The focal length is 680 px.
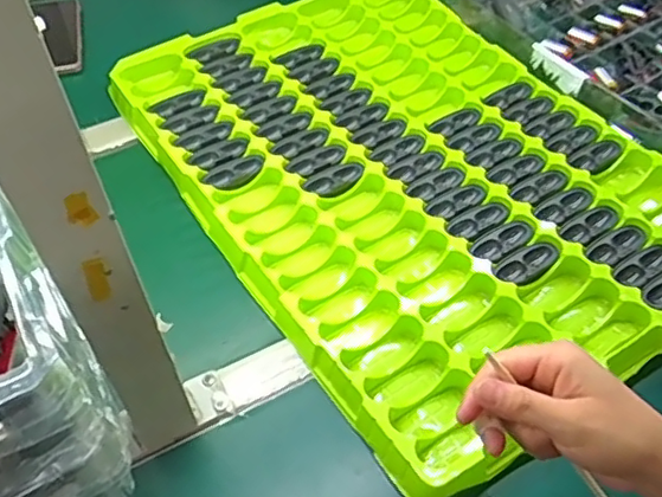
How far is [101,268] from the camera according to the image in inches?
14.04

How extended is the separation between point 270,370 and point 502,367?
221 millimetres

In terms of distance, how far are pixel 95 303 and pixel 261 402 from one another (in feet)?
0.617

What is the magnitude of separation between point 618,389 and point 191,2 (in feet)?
2.884

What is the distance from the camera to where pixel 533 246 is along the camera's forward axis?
587 millimetres

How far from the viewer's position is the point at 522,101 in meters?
0.723

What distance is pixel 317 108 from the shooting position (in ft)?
2.361

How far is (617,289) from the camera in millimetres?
545

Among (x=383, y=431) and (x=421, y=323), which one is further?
(x=421, y=323)

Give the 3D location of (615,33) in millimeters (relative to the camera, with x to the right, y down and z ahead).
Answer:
(330, -249, 785)

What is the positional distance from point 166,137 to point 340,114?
181 mm

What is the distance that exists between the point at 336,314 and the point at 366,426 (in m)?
0.113

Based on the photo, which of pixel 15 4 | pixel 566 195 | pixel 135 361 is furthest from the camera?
pixel 566 195

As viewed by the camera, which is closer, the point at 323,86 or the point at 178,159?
the point at 178,159

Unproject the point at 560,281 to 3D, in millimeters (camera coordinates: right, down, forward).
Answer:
(197, 28, 574)

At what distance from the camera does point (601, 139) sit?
67.2 cm

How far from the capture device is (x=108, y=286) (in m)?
0.367

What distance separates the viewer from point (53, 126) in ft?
0.949

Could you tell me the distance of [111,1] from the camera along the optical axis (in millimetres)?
1038

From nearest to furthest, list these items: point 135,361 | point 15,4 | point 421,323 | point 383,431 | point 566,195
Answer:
point 15,4, point 135,361, point 383,431, point 421,323, point 566,195

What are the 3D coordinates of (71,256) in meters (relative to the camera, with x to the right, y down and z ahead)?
(-0.127, 0.004, 0.338)

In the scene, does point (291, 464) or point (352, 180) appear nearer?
point (291, 464)

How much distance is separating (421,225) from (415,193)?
0.043 m
